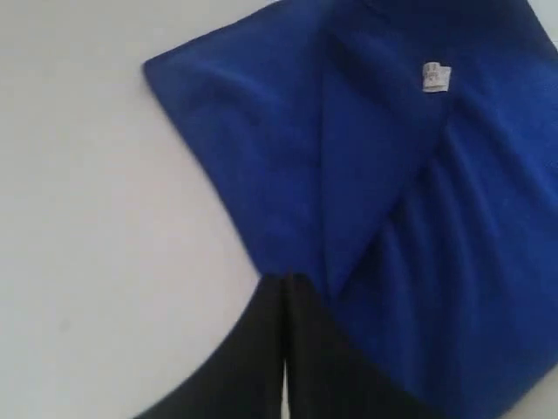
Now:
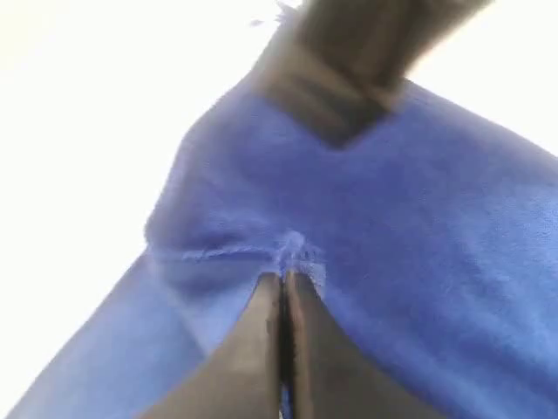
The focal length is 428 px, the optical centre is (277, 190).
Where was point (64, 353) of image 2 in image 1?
[208, 37]
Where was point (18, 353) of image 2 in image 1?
[175, 28]
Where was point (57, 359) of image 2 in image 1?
[202, 39]
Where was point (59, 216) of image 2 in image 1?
out of view
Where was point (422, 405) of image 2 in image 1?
on the gripper
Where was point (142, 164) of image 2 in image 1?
out of view
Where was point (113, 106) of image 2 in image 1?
out of view
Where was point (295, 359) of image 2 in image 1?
on the gripper
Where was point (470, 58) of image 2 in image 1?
out of view
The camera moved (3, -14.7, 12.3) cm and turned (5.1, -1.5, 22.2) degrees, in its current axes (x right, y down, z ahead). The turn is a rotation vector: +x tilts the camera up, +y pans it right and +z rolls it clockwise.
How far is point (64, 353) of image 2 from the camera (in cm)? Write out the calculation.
Same point in image 1: (208, 37)
Lens distortion: small
With the camera's turn undone = (208, 37) rotated by (-5.1, 1.5, -22.2) degrees = (177, 112)
Disparity in y = 112 - 353 = -241 px
Pixels from centre = 112 - 190 = -78 px
Depth = (focal length · move down - pixels from centre · move ahead) / disparity = (428 · (-14.7) - (-78) · 12.3) / (-241) = (-6291.6 - (-959.4)) / (-241) = -5332.2 / (-241) = 22.1 cm
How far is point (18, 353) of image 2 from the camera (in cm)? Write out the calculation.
Same point in image 1: (175, 28)
Lens distortion: small
With the camera's turn undone = (175, 28) rotated by (-5.1, 1.5, -22.2) degrees = (144, 117)
Disparity in y = 117 - 353 = -236 px
Pixels from centre = 117 - 190 = -73 px
Depth = (focal length · move down - pixels from centre · move ahead) / disparity = (428 · (-14.7) - (-73) · 12.3) / (-236) = (-6291.6 - (-897.9)) / (-236) = -5393.7 / (-236) = 22.9 cm
